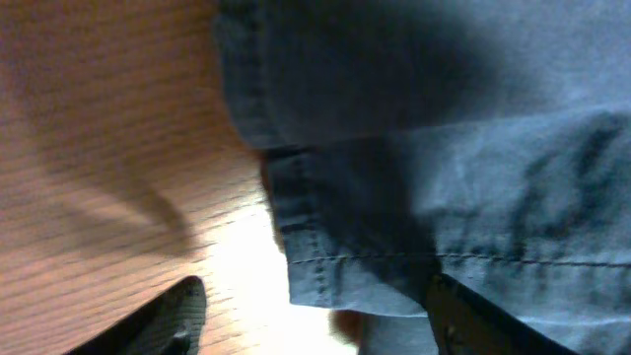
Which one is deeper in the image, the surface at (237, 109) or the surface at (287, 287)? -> Of the surface at (287, 287) and the surface at (237, 109), the camera is farther from the surface at (287, 287).
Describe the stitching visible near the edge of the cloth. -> A line of dark stitches runs parallel to the hem.
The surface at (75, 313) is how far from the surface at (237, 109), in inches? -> The surface at (237, 109) and the surface at (75, 313) sit about 3.4 inches from each other.
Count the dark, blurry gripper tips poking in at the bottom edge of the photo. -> Two
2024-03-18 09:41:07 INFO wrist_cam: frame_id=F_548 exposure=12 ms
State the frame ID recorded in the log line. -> F_548
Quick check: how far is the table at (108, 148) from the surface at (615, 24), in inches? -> As the crow flies, the table at (108, 148) to the surface at (615, 24) is 5.9 inches.
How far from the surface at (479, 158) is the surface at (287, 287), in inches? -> Going straight from the surface at (287, 287) to the surface at (479, 158) covers 3.2 inches.
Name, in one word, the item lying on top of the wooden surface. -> Cloth
